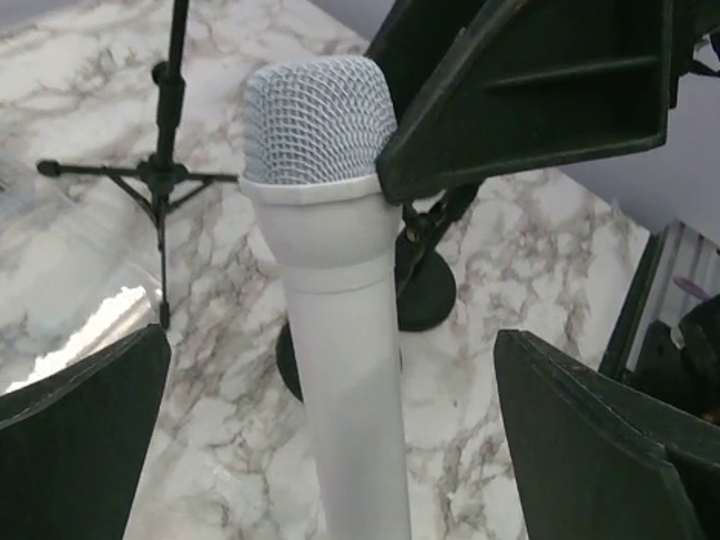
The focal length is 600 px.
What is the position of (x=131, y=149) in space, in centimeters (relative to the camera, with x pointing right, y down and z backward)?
(-22.4, -11.8, -58.8)

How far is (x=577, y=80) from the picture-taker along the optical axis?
0.545ft

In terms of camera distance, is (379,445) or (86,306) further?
(86,306)

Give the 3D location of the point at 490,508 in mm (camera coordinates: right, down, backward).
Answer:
(106, 193, -483)

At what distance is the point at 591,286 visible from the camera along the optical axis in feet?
2.25

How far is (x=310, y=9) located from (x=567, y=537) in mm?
857

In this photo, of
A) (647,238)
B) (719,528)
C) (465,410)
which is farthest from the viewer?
(647,238)

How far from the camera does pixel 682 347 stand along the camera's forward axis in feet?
1.88

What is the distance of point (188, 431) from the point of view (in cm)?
44.2

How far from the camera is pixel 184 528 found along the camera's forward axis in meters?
0.40

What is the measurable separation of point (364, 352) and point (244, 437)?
0.30 m

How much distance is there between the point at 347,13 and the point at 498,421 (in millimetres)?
628

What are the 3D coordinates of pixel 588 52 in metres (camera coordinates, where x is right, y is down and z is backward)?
(0.063, -0.059, -0.164)

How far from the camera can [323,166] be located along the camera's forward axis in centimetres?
15.2

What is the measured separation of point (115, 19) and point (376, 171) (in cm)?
67.2

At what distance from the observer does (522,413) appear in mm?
127

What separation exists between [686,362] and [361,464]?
1.553 feet

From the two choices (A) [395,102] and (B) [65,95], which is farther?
(B) [65,95]

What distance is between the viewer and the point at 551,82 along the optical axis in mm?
163

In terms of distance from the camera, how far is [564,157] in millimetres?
167

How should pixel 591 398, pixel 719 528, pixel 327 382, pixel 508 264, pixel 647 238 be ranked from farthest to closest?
pixel 647 238 → pixel 508 264 → pixel 327 382 → pixel 591 398 → pixel 719 528

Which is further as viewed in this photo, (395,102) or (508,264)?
(508,264)

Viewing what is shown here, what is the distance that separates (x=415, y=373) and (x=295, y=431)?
125 millimetres
